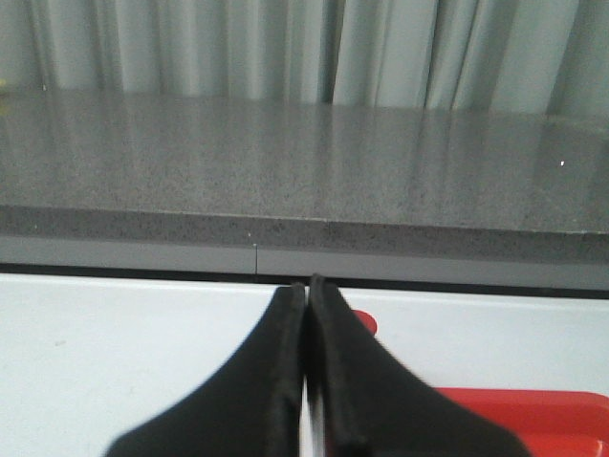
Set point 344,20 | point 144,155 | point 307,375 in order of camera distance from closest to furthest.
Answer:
point 307,375, point 144,155, point 344,20

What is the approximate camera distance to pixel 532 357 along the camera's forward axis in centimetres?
50.0

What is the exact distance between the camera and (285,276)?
1.939 feet

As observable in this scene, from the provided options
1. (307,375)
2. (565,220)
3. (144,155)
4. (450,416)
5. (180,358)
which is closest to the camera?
(450,416)

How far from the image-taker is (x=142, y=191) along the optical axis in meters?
0.59

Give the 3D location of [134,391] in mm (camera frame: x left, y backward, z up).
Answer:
(153, -432, -146)

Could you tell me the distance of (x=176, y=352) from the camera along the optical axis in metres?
0.48

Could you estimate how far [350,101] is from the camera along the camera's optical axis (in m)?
1.12

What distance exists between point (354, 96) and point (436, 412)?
110.6 cm

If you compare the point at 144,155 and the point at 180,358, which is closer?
the point at 180,358

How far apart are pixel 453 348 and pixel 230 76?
840mm

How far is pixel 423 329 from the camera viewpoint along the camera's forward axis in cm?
52.8

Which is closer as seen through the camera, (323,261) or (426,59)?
(323,261)

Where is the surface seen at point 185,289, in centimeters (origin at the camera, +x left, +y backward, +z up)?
(14.2, -56.9, -7.3)

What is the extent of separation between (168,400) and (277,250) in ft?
0.68

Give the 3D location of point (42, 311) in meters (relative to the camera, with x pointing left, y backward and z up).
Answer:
(0.285, -0.521, -0.090)

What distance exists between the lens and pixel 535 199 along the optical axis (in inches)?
24.59

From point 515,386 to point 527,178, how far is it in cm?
35.0

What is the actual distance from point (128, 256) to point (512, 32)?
0.98 metres

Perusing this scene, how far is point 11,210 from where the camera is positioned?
1.762 feet

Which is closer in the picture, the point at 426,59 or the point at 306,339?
the point at 306,339

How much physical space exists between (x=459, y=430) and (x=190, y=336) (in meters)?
0.47

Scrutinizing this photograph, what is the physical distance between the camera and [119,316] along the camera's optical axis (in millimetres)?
519
